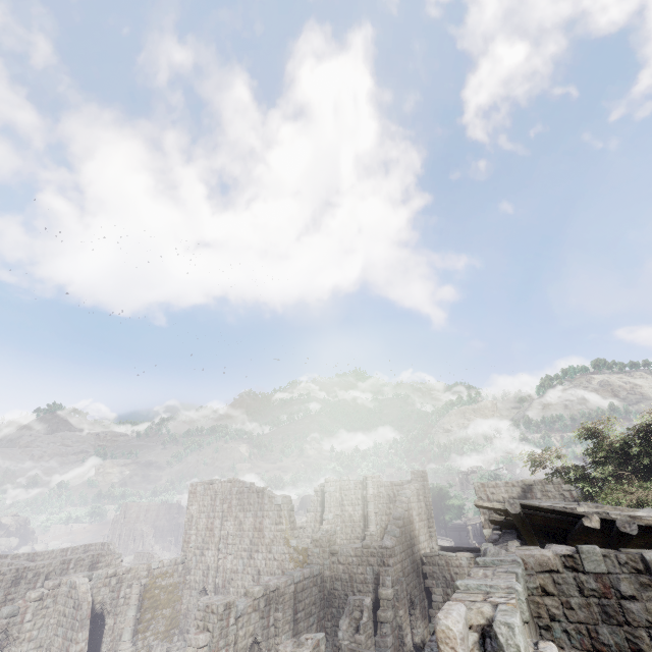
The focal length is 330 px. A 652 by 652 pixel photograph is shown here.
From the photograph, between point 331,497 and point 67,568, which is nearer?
point 67,568

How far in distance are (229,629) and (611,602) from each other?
15833 millimetres

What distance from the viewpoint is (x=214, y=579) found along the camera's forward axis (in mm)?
27156

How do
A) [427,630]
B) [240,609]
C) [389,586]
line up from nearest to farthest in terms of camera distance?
1. [240,609]
2. [389,586]
3. [427,630]

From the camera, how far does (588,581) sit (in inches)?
266

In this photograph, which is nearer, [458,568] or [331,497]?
[458,568]

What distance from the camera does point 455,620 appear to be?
3223 millimetres

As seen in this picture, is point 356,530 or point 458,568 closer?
point 458,568

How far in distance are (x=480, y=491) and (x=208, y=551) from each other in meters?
23.3

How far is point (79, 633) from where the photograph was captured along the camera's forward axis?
19.4 m

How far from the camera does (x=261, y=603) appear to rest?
1741cm

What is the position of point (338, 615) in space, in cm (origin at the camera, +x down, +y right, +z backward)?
(1898, 83, -2134)

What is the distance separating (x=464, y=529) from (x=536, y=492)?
56916mm

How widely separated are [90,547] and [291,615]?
28843 millimetres

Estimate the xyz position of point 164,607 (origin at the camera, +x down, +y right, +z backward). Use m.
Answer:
(22.72, -13.03, -26.30)

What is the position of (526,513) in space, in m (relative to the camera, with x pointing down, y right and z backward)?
(5.14, 5.47, -8.91)

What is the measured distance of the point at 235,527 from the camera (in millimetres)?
27953

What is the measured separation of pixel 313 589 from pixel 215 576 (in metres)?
11.1

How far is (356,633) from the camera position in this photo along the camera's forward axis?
52.3ft

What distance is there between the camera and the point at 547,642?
349 cm

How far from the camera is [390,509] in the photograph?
30.8m

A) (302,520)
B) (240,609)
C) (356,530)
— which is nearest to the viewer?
(240,609)

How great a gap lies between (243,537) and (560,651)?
26.1 meters
